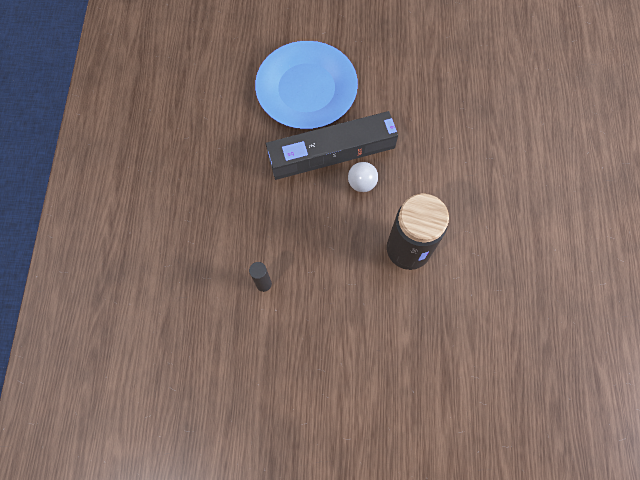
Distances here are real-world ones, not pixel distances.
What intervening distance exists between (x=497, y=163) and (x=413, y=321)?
0.271m

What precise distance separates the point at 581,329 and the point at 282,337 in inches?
15.67

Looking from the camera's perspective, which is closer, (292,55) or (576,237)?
(576,237)

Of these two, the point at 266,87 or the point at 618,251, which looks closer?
the point at 618,251

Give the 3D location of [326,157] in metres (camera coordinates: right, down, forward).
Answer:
(0.009, -0.117, 0.780)

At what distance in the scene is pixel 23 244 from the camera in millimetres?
1464

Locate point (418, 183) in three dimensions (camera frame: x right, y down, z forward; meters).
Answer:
(0.144, -0.082, 0.799)

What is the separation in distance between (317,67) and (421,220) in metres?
0.352

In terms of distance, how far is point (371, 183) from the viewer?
0.764m

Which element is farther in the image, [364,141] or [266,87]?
[266,87]

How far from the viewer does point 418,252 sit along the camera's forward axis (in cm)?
67.6

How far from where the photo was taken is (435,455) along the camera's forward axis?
0.681m

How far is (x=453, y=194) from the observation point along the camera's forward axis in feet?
2.601

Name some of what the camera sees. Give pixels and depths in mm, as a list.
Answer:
- ball (363, 177): 758 mm
- plate (306, 84): 849 mm

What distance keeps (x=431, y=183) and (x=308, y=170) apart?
0.592 ft

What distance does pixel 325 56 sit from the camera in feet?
2.812

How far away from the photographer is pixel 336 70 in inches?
33.51

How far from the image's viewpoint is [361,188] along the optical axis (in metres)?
0.767
